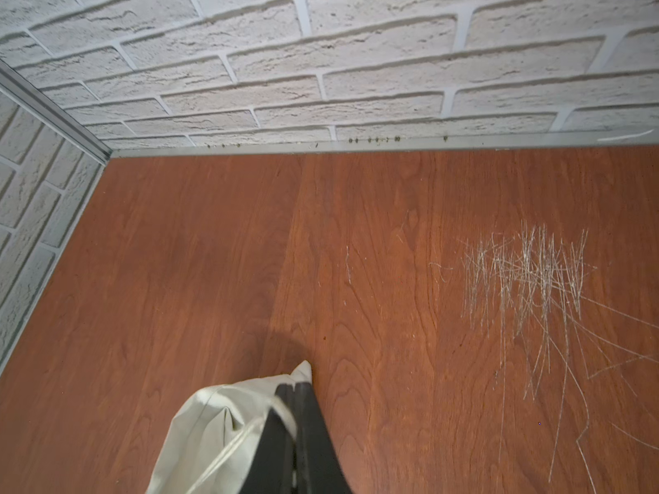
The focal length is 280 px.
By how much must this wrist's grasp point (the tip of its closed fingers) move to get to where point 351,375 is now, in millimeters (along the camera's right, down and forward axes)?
(36, 97, 250)

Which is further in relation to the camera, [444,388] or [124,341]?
[124,341]

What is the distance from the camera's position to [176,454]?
0.238 m

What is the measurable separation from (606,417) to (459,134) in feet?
1.151

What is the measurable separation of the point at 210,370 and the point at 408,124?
17.88 inches

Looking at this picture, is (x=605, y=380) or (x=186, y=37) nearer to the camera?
(x=605, y=380)

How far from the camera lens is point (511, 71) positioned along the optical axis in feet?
1.180

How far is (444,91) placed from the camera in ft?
1.288

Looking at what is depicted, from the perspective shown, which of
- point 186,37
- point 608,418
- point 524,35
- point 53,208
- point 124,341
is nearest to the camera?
point 608,418

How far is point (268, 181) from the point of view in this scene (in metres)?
0.483

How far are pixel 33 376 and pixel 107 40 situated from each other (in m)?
0.546

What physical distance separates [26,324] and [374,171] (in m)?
0.710

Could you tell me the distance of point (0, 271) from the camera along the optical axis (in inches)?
19.00

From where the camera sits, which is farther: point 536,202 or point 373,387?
point 536,202

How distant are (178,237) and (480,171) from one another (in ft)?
1.621

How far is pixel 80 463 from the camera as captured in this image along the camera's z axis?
0.365 m

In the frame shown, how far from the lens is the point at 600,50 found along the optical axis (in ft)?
1.085

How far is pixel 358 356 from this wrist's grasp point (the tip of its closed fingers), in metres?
0.272

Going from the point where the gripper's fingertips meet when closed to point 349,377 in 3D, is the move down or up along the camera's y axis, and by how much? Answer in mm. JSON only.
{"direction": "down", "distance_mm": 98}

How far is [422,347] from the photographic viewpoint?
0.344 metres

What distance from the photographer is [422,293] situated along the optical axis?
36.6 cm

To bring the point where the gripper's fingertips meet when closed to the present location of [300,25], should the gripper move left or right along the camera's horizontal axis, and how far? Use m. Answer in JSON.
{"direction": "left", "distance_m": 0.026}

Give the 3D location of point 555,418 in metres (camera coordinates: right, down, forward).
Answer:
(0.215, 0.154, 0.301)

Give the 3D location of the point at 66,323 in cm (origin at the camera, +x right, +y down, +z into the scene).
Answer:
(-48.9, 13.3, 46.0)

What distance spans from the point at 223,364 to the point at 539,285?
0.403 metres

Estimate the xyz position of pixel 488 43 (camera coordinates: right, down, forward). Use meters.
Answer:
(0.177, -0.215, 0.335)

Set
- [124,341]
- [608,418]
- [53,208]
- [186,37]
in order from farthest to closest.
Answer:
[53,208]
[124,341]
[186,37]
[608,418]
